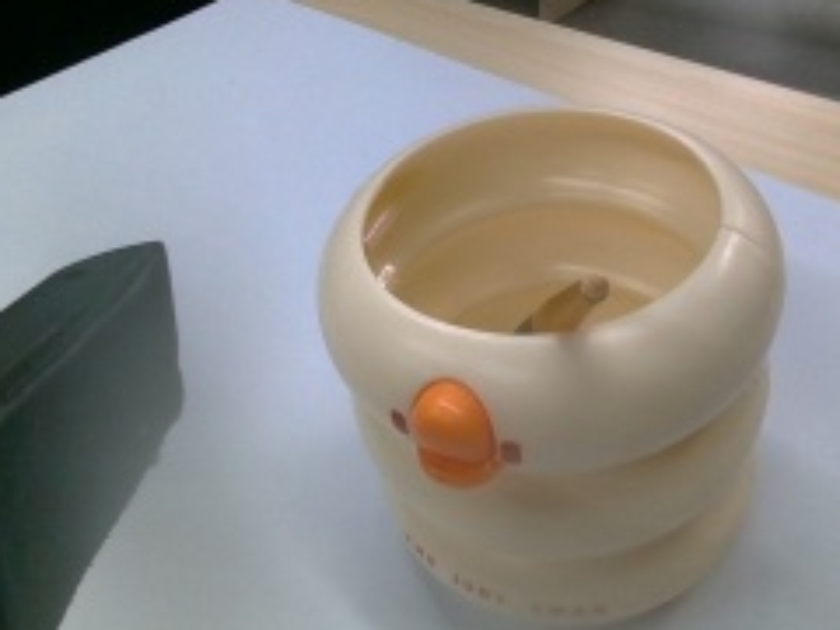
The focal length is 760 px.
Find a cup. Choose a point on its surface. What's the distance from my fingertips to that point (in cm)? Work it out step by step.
Where the fingertips would meet: pixel (531, 263), depth: about 11.2 cm
Cup: pixel (526, 379), depth: about 13.2 cm
Forward = object depth - fingertip depth = 13.2 - 11.2 = 2.0 cm
Right of the fingertips: about 0.1 cm
Down from the fingertips: about 2.1 cm
Straight-line distance = sqrt(forward^2 + right^2 + down^2) = sqrt(2.0^2 + 0.1^2 + 2.1^2) = 2.9 cm
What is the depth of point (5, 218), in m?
0.378
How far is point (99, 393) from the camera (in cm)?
7.1
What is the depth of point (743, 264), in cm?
14.5
